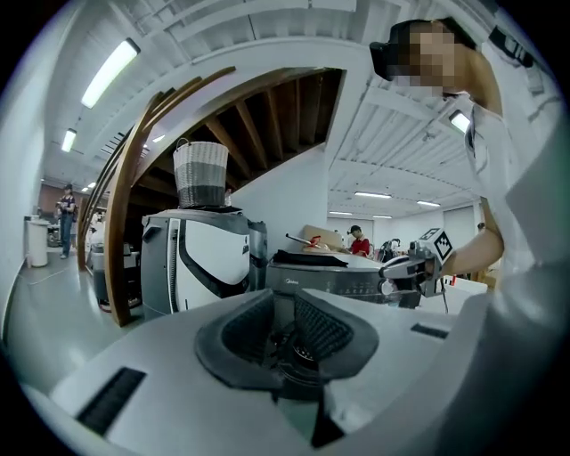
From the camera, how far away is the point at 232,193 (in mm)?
2005

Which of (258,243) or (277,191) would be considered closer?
(258,243)

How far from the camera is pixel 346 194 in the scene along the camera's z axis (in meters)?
4.318

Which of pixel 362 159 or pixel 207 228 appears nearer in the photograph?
pixel 207 228

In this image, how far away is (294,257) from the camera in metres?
0.658

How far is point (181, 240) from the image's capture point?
0.601m

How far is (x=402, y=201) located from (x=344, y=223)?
2603mm

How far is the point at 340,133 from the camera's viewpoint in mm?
1570

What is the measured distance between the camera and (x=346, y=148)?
226.0cm

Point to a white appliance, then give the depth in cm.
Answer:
(200,259), 61.6 cm

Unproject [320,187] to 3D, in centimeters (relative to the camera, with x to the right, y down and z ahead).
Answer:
(58.6, -62.6, 208.4)

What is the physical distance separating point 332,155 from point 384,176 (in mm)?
2057

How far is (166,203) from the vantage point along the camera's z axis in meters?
1.359

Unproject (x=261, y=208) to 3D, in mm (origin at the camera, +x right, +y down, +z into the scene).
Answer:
(-341, -264, 2015)

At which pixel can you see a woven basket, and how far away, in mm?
(200, 174), 739 mm

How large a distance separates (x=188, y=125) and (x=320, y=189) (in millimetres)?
1879

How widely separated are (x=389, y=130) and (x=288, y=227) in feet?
7.544

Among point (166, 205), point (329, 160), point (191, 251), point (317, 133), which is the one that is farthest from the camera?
point (329, 160)

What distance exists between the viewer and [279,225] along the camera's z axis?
201.4cm
